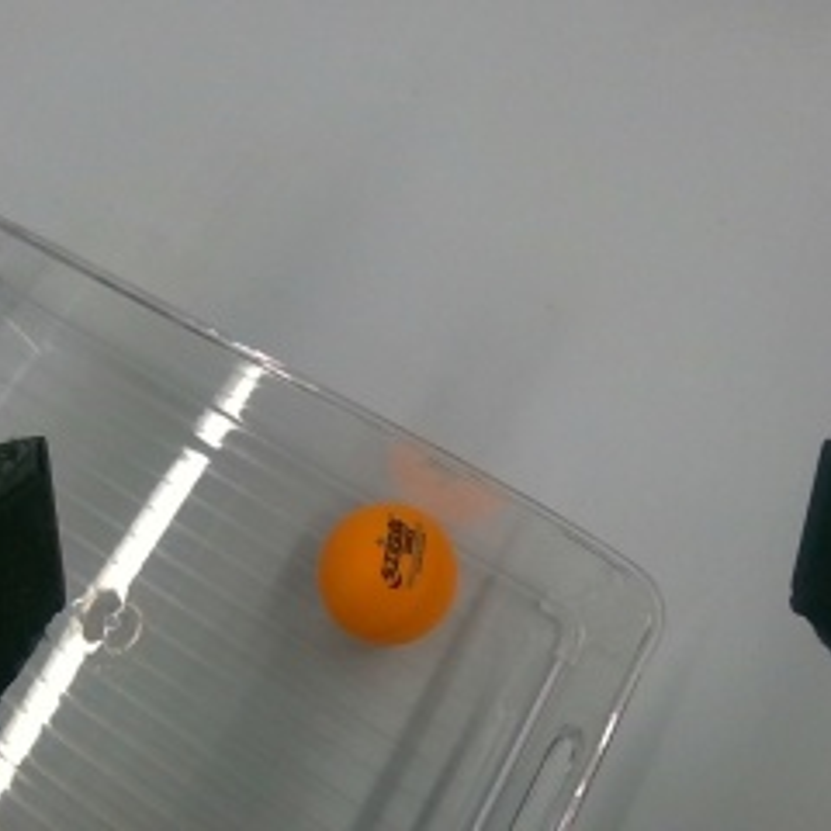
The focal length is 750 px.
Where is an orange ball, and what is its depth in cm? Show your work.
Location: (389, 562)
Endpoints: (387, 503), (387, 642)
Span in the image = 642 - 503 = 139 px
Actual span ~ 3.8 cm
Distance from the camera = focal length * actual span / span in the image = 750 * 3.8 / 139 = 20.5 cm
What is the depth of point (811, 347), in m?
0.261
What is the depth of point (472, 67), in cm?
30.4
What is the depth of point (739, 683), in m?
0.230
